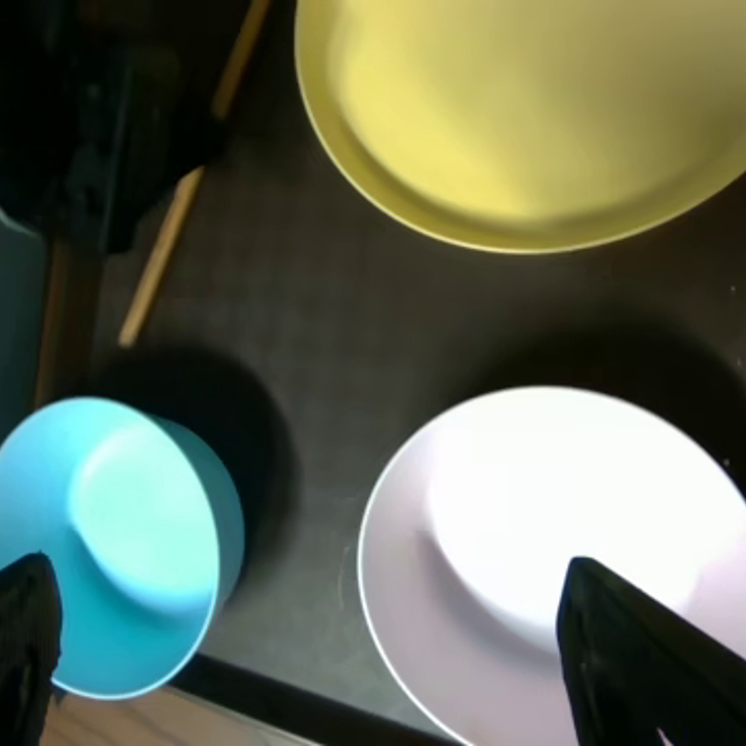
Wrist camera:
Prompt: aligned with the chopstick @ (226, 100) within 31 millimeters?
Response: no

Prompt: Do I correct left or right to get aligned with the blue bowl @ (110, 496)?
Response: left

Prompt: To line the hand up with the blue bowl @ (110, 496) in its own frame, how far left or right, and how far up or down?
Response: 90 millimeters left / 113 millimeters down

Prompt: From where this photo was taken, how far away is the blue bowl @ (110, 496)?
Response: around 314 millimeters

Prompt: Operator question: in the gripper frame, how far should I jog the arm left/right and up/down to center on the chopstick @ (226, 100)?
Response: 35 millimeters left / 56 millimeters up

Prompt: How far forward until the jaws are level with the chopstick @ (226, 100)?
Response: around 250 millimeters

